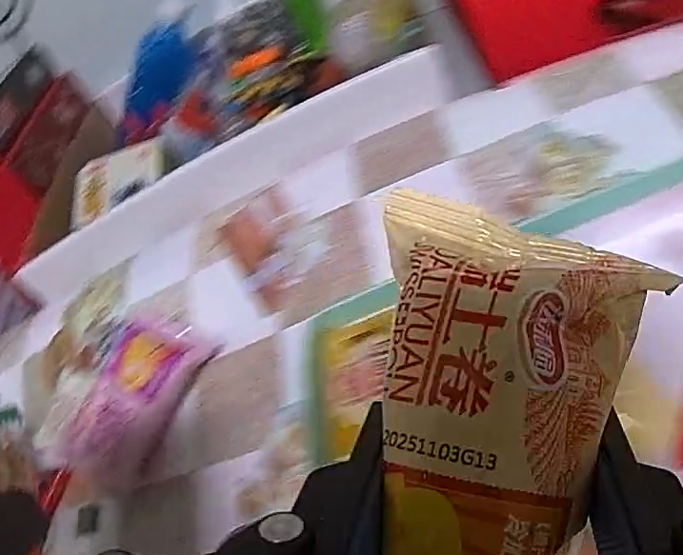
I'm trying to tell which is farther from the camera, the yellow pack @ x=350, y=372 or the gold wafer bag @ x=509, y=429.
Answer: the yellow pack
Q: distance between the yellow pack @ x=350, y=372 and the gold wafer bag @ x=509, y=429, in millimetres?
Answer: 133 millimetres
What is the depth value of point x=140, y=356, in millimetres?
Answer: 317 millimetres
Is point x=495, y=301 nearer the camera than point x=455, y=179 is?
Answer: yep
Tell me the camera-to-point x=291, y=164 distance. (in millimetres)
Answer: 409 millimetres
